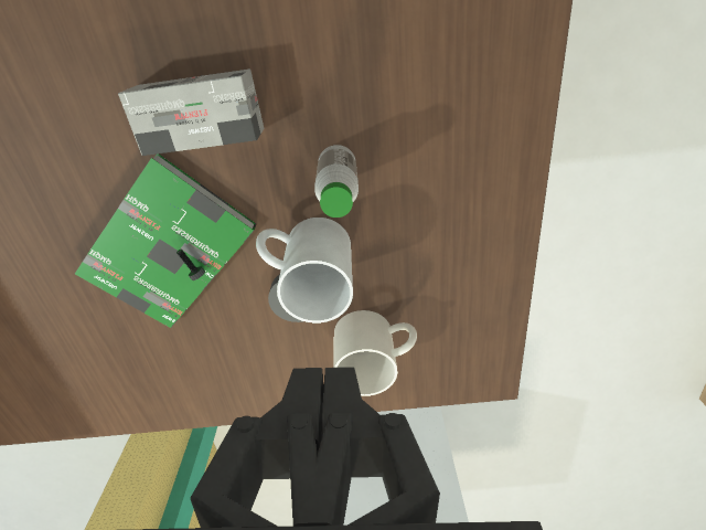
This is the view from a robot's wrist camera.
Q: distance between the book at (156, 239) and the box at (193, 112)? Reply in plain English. The distance from the book at (156, 239) to the box at (193, 112) is 17.4 cm.
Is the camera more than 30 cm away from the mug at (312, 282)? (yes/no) yes
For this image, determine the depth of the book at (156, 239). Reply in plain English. The depth at the book at (156, 239) is 51.2 cm.
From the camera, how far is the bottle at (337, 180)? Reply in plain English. The z-distance from the camera to the bottle at (337, 180) is 40.1 cm.
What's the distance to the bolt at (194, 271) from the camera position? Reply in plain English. In camera coordinates, the bolt at (194, 271) has a depth of 52.2 cm.
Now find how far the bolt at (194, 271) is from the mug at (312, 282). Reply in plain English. The mug at (312, 282) and the bolt at (194, 271) sit about 14.3 cm from each other.
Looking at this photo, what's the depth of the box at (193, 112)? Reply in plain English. The range from the camera to the box at (193, 112) is 41.0 cm.
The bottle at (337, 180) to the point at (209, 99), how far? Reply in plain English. Between the bottle at (337, 180) and the point at (209, 99), the distance is 14.2 cm.
